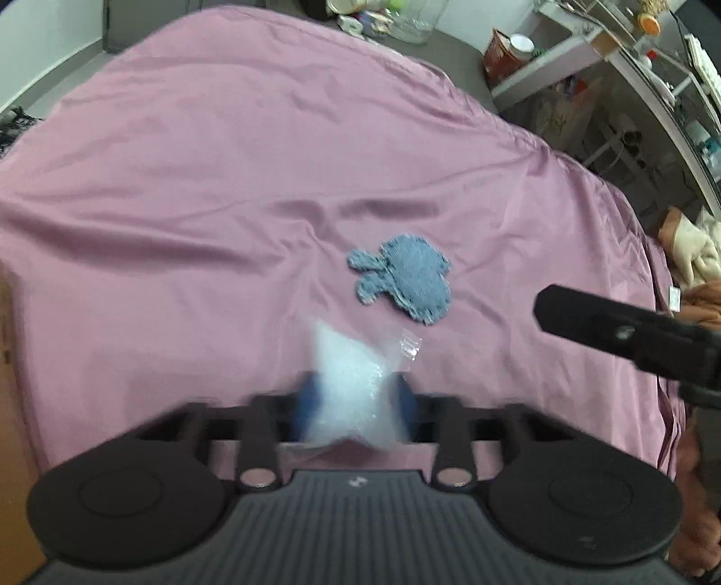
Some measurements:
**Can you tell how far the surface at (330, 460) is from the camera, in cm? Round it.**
15 cm

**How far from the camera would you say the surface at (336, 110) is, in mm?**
265 mm

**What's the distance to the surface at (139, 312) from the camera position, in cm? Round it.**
16 cm

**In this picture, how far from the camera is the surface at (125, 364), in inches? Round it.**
6 in

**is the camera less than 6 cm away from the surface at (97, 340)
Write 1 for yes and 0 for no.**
0

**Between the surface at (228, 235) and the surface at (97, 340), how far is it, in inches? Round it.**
4 in

